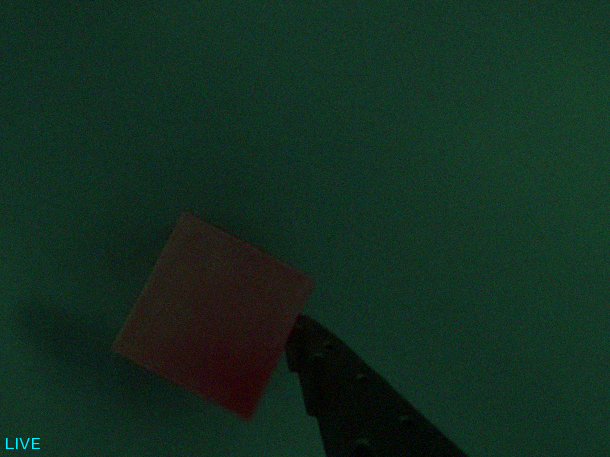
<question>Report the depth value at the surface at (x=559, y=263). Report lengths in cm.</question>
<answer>18.4</answer>
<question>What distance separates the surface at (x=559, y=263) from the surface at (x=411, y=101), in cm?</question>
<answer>7.2</answer>
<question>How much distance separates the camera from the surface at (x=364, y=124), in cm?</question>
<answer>16.9</answer>
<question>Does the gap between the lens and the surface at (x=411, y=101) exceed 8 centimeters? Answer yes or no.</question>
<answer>Yes.</answer>
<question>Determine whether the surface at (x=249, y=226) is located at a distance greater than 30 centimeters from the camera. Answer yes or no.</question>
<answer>No.</answer>
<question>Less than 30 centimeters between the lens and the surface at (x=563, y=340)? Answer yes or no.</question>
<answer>Yes.</answer>
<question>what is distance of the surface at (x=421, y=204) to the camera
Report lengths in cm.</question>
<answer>17.2</answer>
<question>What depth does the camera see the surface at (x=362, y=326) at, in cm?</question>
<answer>16.2</answer>
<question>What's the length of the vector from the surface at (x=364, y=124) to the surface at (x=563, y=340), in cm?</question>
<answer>9.4</answer>
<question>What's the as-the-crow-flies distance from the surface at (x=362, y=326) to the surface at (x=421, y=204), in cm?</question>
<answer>4.5</answer>
